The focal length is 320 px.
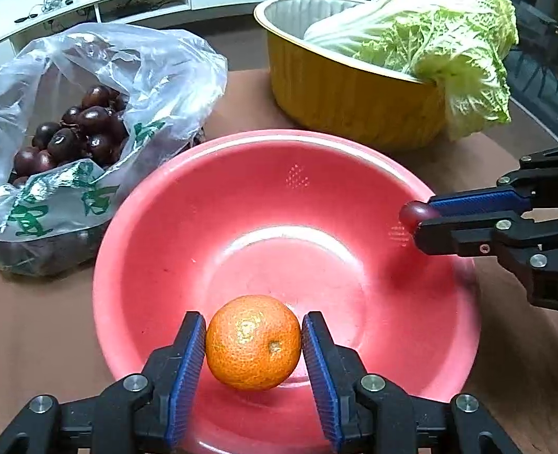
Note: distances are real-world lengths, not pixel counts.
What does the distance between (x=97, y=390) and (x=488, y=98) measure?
12.20 inches

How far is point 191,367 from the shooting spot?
0.091 m

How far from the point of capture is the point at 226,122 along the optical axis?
0.314m

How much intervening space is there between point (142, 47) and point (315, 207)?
18.8cm

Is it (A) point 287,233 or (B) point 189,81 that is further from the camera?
(A) point 287,233

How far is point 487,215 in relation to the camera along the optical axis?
0.403 feet

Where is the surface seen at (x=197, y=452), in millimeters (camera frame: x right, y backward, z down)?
(-28, -93, 81)

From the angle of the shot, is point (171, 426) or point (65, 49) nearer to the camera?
point (171, 426)

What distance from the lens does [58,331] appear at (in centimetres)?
16.7

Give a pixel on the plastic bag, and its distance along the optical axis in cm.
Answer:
(158, 77), 21.0 cm

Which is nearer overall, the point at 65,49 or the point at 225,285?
the point at 225,285

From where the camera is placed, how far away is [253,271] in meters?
0.205

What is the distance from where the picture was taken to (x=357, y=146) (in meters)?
0.206

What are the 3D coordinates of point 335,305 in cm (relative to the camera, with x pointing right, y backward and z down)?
(3.6, -19.5, 4.8)

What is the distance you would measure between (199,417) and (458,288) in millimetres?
139

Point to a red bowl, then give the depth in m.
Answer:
(299, 187), 0.219 m

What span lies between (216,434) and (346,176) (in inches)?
6.60

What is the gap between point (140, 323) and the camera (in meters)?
0.135

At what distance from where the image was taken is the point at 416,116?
10.07 inches
